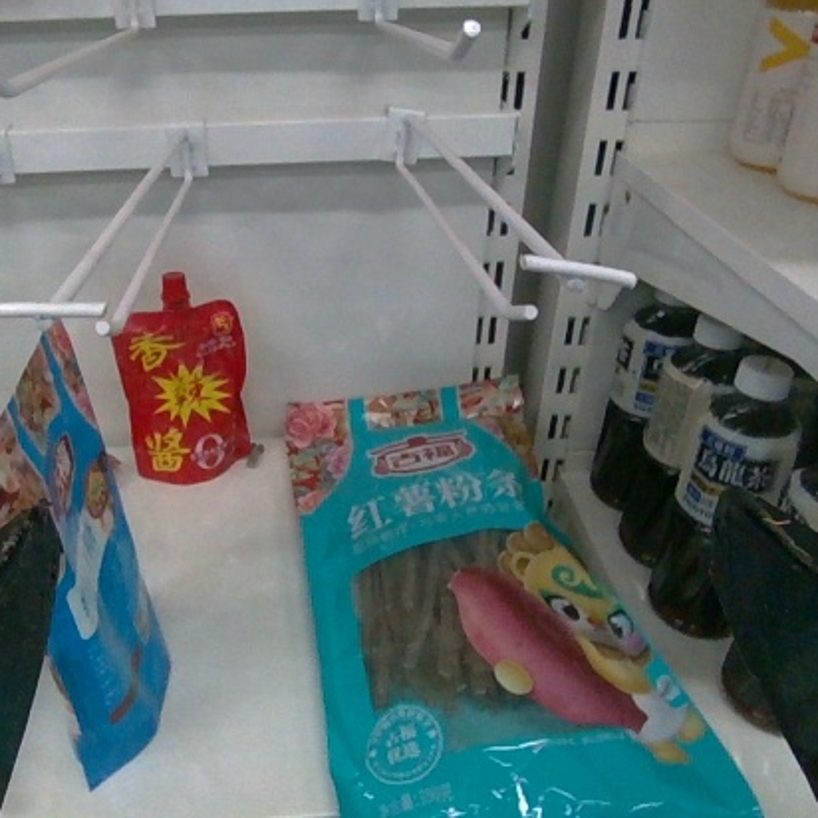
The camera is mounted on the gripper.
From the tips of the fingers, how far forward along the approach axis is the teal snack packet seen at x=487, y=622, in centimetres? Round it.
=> around 24 cm
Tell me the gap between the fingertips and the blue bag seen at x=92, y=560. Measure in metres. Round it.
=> around 0.33 m
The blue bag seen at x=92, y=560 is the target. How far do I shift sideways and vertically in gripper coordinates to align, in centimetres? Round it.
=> 12 cm left, then 22 cm down
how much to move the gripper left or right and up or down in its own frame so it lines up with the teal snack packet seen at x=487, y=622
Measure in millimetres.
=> 95 mm right, then 286 mm down
